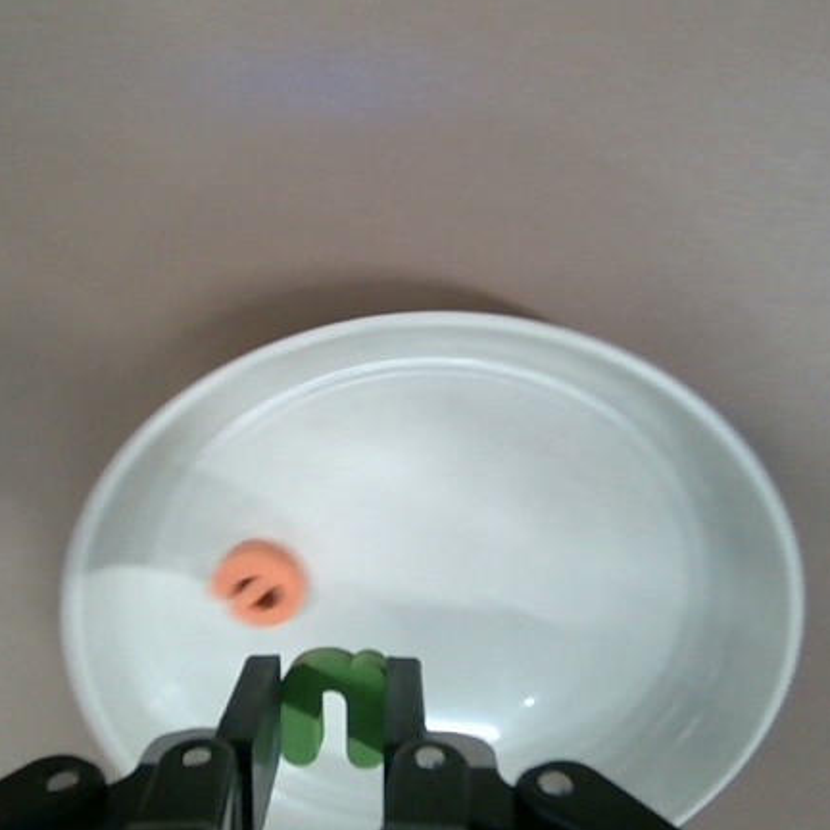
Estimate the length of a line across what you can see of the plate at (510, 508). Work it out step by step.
Physical size ≈ 18.6 cm
Edge pixels: (79, 522), (802, 588)
Size in pixels = √((802 - 79)² + (588 - 522)²) = 726 px
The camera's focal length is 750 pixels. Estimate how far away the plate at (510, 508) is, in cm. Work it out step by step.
Depth = focal length · physical size / size in pixels = 750 · 18.6 / 726 = 19.2 cm
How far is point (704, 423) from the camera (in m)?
0.175
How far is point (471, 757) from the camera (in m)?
0.200
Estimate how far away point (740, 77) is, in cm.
16.6
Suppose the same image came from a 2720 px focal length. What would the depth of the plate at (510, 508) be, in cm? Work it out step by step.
Depth = focal length · physical size / size in pixels = 2720 · 18.6 / 726 = 69.7 cm
